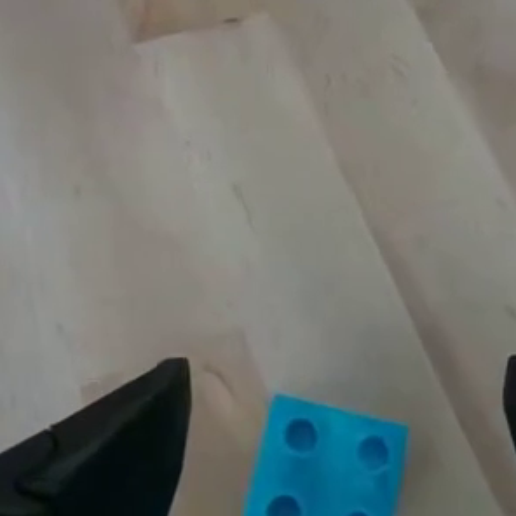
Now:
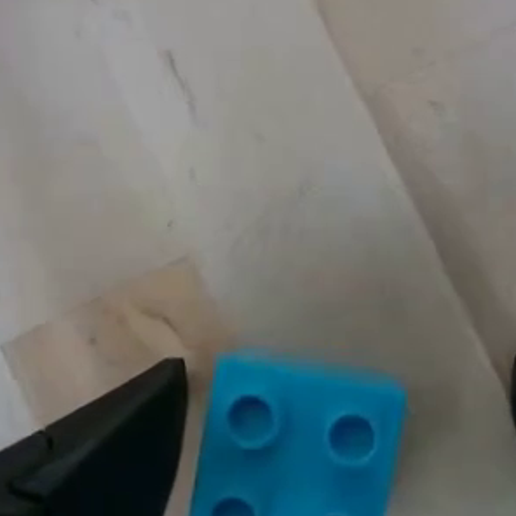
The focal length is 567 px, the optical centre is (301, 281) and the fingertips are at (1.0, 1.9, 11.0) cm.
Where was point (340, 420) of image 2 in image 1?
[365, 439]
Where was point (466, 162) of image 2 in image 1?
[442, 279]
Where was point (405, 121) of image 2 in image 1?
[400, 249]
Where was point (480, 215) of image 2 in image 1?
[452, 316]
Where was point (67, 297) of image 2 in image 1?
[136, 351]
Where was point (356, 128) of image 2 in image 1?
[366, 251]
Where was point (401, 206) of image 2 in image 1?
[397, 306]
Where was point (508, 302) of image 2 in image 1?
[471, 380]
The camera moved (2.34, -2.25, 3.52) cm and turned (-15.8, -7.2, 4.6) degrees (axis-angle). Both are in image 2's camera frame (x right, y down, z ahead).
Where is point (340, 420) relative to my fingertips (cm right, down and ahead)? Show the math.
In image 1: (365, 439)
Lens distortion: small
With the camera's turn undone = (365, 439) rotated by (15.8, 7.2, -4.6) degrees = (441, 272)
Shift in y = 272 - 420 = -148 px
Pixels from centre = 272 - 281 = -9 px
Depth = (focal length * move down - pixels from centre * move ahead) / shift = (567 * (-2.25) - (-9) * 3.52) / (-148) = (-1275.75 - (-31.68)) / (-148) = -1244.07 / (-148) = 8.4 cm
Right of the camera = (x - centre x) * depth / focal length = (340 - 301) * 8.4 / 567 = 0.6 cm
Down from the camera = (y - centre y) * depth / focal length = (420 - 281) * 8.4 / 567 = 2.1 cm
From the fingertips = (right, down, depth) - fingertips = (0.6, 2.1, 8.4) - (1.0, 1.9, 11.0) = (-0.4, 0.2, -2.6) cm
If I closed now, would that point be between the fingertips? yes
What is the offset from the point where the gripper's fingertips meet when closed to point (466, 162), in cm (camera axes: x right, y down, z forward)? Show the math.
In image 1: (442, 279)
Lens distortion: small
With the camera's turn undone = (442, 279) rotated by (15.8, 7.2, -4.6) degrees = (522, 99)
Shift in y = 99 - 162 = -63 px
Pixels from centre = 99 - 281 = -182 px
Depth = (focal length * move down - pixels from centre * move ahead) / shift = (567 * (-2.25) - (-182) * 3.52) / (-63) = (-1275.75 - (-640.64)) / (-63) = -635.11 / (-63) = 10.1 cm
Right of the camera = (x - centre x) * depth / focal length = (466 - 301) * 10.1 / 567 = 2.9 cm
Down from the camera = (y - centre y) * depth / focal length = (162 - 281) * 10.1 / 567 = -2.1 cm
From the fingertips = (right, down, depth) - fingertips = (2.9, -2.1, 10.1) - (1.0, 1.9, 11.0) = (1.9, -4.0, -0.9) cm
If I closed now, would that point be between the fingertips? no
